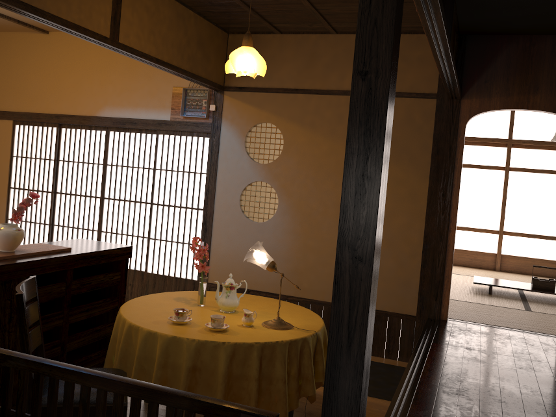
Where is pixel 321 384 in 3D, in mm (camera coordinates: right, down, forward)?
(299, 1197, 3969)

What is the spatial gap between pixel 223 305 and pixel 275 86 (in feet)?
9.05

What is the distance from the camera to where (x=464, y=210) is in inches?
517

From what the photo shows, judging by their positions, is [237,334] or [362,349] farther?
[237,334]

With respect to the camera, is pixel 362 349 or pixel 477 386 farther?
pixel 477 386

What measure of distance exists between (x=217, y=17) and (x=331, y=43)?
44.3 inches

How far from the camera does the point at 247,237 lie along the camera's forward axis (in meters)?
5.89

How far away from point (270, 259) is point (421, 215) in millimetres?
2977

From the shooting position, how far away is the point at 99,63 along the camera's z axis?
6444 millimetres

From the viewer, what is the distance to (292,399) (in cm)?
331

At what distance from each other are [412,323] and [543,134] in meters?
9.14

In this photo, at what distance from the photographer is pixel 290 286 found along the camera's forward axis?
5748mm

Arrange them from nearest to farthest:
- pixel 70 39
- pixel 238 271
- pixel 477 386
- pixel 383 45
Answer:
pixel 383 45, pixel 477 386, pixel 238 271, pixel 70 39

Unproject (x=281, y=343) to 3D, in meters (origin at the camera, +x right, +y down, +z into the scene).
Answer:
(0.02, 0.75, 3.23)

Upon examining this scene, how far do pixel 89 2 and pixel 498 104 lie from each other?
3476 millimetres

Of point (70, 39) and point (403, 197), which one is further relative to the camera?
point (70, 39)

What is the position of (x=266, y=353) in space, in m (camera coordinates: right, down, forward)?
(-0.06, 0.80, 3.19)

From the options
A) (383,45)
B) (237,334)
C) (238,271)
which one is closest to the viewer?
(383,45)

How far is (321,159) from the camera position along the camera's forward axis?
5608 millimetres

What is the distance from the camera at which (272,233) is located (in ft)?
19.0

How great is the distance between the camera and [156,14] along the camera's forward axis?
15.2 ft

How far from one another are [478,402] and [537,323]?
102 inches

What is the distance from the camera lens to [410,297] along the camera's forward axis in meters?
5.36
